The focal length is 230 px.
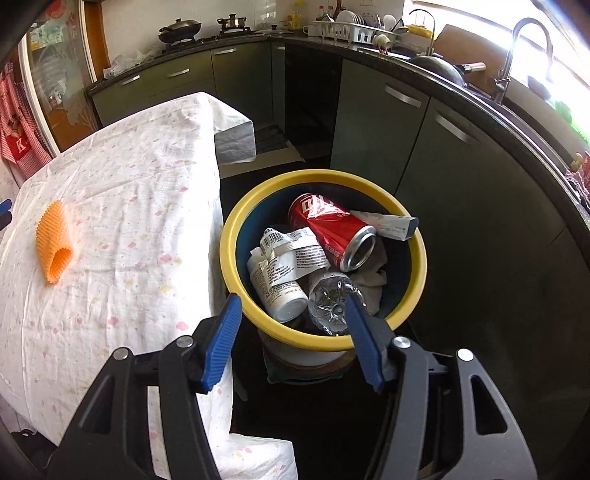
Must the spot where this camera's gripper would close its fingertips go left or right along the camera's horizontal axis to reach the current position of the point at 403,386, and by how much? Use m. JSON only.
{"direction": "right", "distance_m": 0.033}

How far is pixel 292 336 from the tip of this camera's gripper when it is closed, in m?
0.069

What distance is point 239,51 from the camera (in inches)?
41.44

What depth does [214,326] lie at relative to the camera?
8.8cm

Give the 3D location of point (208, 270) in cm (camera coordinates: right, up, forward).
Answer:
(-8.0, -2.6, 20.3)

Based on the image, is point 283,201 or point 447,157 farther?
point 447,157

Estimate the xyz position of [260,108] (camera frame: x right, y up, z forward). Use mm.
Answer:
(-235, 999, 1469)

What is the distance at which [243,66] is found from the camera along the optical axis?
1.154m

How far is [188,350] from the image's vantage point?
7.0cm

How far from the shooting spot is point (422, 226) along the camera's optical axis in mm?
566

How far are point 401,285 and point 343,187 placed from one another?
155 millimetres

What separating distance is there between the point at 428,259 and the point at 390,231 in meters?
0.434

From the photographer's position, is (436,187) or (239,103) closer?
(436,187)

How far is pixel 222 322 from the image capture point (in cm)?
9.1

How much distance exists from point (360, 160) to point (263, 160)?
802mm

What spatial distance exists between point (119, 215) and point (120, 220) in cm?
1.1

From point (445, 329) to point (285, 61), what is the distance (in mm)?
1482

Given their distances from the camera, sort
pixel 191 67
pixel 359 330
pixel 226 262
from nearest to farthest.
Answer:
pixel 359 330 → pixel 226 262 → pixel 191 67

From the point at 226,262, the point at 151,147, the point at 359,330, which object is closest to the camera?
the point at 359,330

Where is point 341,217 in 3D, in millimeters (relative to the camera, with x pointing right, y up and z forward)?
(61, 31, 280)

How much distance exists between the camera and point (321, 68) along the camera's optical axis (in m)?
0.736

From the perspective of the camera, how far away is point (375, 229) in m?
0.273

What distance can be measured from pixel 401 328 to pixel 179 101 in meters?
0.993

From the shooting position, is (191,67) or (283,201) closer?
(283,201)

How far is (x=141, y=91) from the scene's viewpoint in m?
0.993

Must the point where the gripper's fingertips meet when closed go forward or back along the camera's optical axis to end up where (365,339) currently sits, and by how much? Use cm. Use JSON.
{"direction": "back", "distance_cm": 4.7}

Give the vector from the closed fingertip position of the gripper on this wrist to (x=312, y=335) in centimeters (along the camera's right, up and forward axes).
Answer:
(1.6, -4.4, 5.5)
